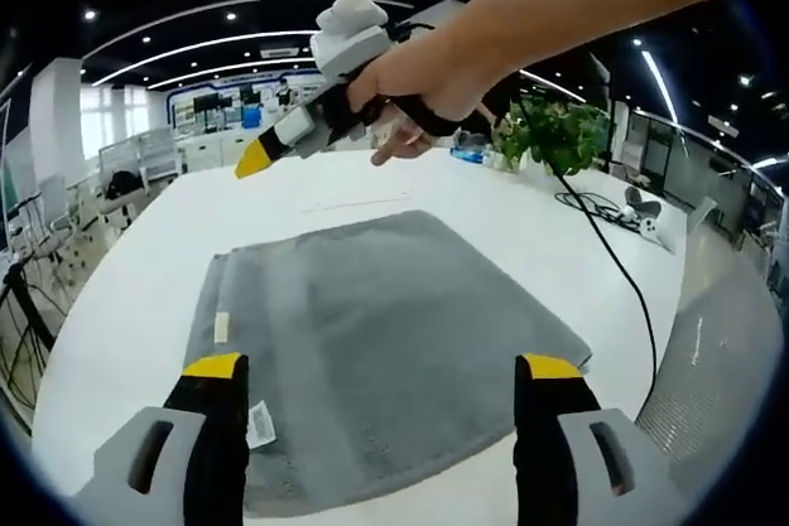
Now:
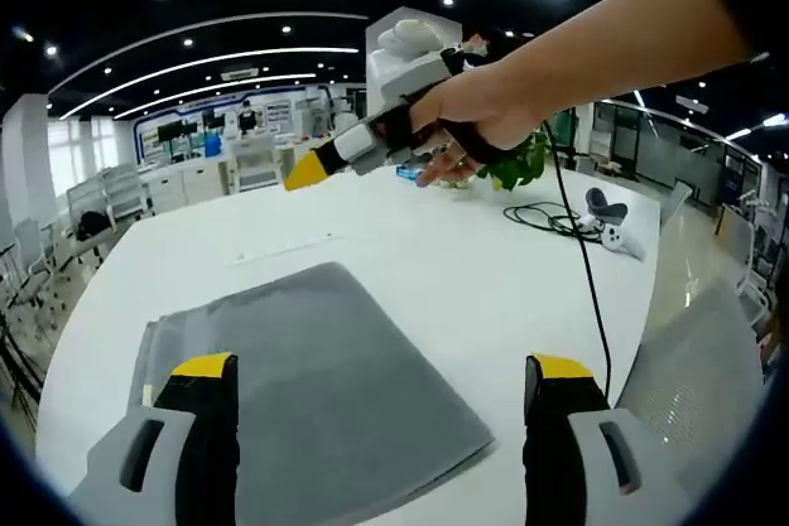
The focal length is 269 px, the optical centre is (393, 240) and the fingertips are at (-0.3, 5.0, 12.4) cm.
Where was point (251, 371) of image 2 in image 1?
[346, 300]
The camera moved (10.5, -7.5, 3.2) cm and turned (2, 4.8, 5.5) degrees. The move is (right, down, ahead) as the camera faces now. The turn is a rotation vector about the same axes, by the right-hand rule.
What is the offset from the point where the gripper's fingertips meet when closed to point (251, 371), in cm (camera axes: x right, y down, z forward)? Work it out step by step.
Same point in image 1: (346, 300)
Lens distortion: too large to triangulate
Depth by eye ≈ 25.1 cm
Right of the camera ≈ -16.3 cm
Down from the camera ≈ 15.0 cm
From the fingertips = (right, down, depth) - fingertips = (-16.3, 15.0, 25.1) - (-0.3, 5.0, 12.4) = (-16.0, 10.0, 12.7) cm
If I closed now, would that point be between the fingertips? no
